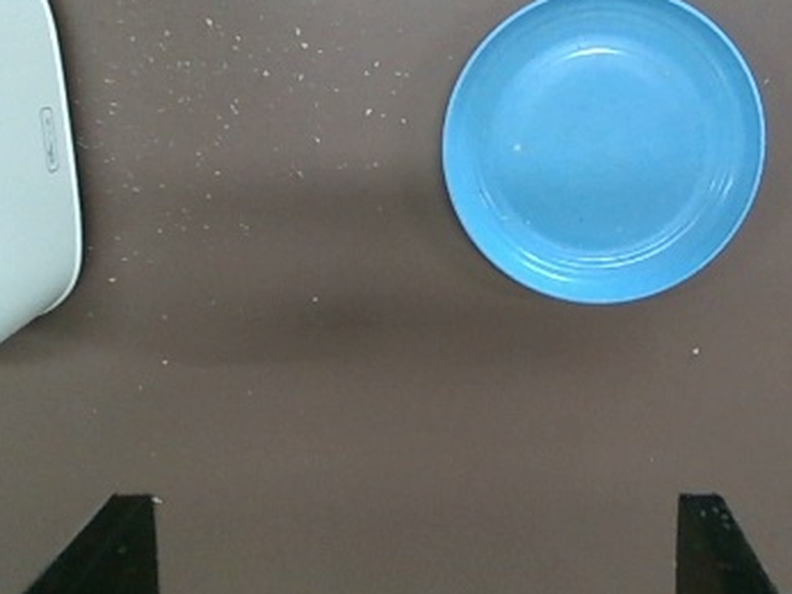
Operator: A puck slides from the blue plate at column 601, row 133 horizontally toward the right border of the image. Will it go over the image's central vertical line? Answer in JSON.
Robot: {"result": "no"}
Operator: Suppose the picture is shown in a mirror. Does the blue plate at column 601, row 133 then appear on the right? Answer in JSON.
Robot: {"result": "no"}
